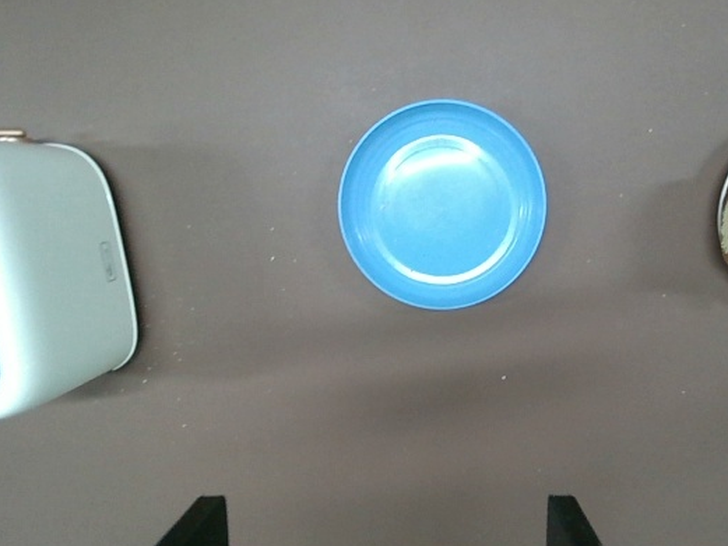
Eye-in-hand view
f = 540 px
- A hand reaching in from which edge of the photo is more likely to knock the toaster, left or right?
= left
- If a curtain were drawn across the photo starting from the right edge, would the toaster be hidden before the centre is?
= no
